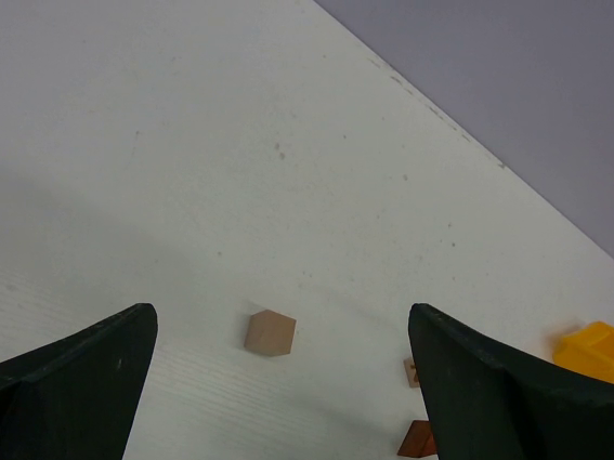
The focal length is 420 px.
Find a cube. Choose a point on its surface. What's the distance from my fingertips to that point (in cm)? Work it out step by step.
Where the fingertips would meet: at (278, 333), depth ≈ 14.8 cm
Cube: at (271, 331), depth ≈ 35.8 cm
Forward = object depth − fingertip depth = 35.8 − 14.8 = 21.0 cm
Right of the fingertips ≈ -1.8 cm
Down from the fingertips ≈ 3.4 cm
Straight-line distance = √(forward² + right² + down²) = √(21.0² + (-1.8)² + 3.4²) = 21.3 cm
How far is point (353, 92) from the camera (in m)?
0.534
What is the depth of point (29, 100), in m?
0.324
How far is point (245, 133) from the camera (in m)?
0.427
